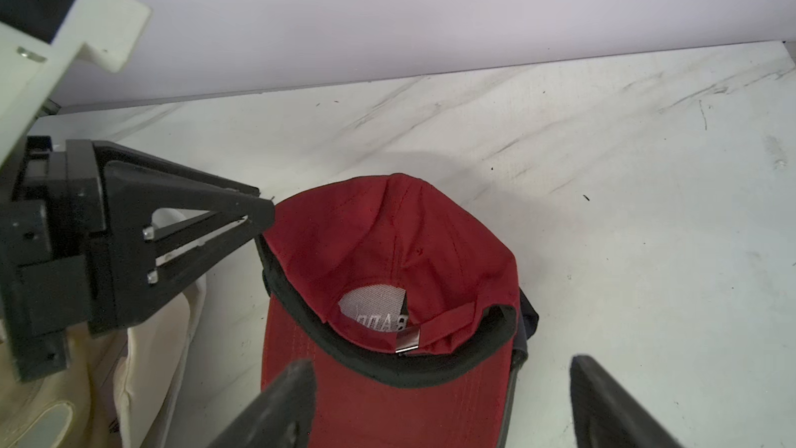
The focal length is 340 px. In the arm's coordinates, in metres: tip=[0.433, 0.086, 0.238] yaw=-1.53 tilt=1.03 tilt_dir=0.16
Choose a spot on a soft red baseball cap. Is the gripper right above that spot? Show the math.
Soft red baseball cap: pixel (391, 277)
Going straight down, the gripper lands at: (480, 393)
Error right in the picture ~ -0.080 m
Error up in the picture ~ 0.088 m
Picture right, in the arm's axes = (cos(yaw), sin(yaw)) = (cos(-1.53), sin(-1.53)) = (0.041, -0.999)
Picture up, in the arm's axes = (-sin(yaw), cos(yaw)) = (0.999, 0.041)
Move = error right * picture right + error up * picture up = -0.080 * (0.041, -0.999) + 0.088 * (0.999, 0.041) = (0.085, 0.084) m
Target = tip + move = (0.433, 0.086) + (0.085, 0.084) = (0.518, 0.170) m
Length of the move = sqrt(0.085**2 + 0.084**2) = 0.120 m
Lined up (within 0.02 m)? 0.120 >= 0.02, so no
